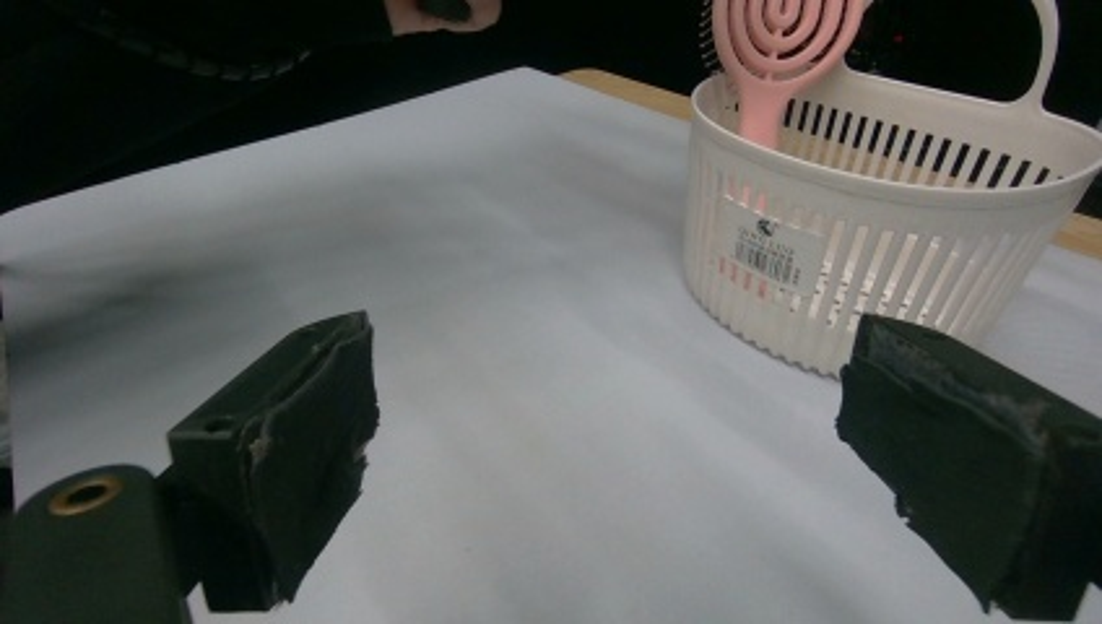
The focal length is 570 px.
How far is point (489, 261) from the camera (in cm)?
34.7
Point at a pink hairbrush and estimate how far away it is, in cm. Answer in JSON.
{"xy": [783, 40], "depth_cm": 26.5}
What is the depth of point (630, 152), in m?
0.460
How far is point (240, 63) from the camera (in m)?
0.244
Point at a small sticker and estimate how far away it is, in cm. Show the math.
Position in the image: (770, 248)
Opposite edges: (723, 232), (819, 266)
Size in pixels = √((819 - 723)² + (266 - 232)²) = 102 px
Physical size ≈ 4.4 cm
Distance from the camera = focal length × physical size / size in pixels = 570 × 4.4 / 102 = 24.6 cm
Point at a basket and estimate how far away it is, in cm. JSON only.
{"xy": [890, 219], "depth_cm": 19.7}
